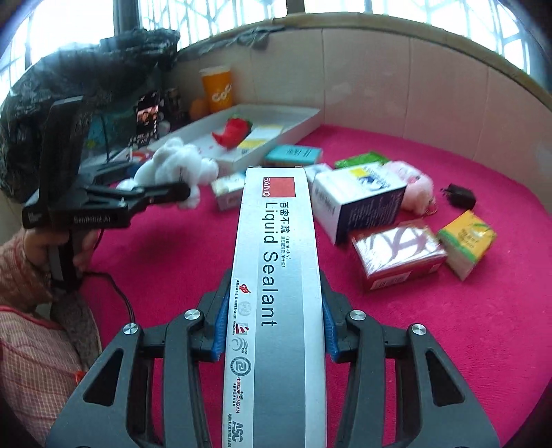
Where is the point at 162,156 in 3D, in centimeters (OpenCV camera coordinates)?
(-10.0, -6.2, 16.6)

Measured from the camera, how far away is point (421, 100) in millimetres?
312

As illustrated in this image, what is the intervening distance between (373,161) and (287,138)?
14.4 cm

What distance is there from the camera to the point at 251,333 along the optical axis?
0.08 meters

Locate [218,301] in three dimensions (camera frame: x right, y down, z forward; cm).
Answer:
(-2.4, 3.2, 8.5)

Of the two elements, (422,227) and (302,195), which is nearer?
(302,195)

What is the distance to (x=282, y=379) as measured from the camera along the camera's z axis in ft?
0.22

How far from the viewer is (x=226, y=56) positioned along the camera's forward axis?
445 millimetres

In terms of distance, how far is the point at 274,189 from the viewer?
130 millimetres

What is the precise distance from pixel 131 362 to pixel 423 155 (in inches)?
18.72

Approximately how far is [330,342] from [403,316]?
0.10m

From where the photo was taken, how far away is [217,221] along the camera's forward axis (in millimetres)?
233

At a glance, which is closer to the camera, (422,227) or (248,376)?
(248,376)

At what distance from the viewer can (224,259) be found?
19.0 centimetres

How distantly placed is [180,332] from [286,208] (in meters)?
0.09

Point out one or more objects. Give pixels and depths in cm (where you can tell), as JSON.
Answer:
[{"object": "rabbit", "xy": [176, 161], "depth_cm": 16.5}, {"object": "black plug", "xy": [457, 196]}, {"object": "long grey-and-white Liquid Sealant box", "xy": [276, 248], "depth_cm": 10.5}, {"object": "yellow-green box", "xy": [467, 241]}, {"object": "red box", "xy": [396, 255], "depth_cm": 14.5}]

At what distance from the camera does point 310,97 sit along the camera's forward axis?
441mm

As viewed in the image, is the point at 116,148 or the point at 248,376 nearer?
the point at 248,376
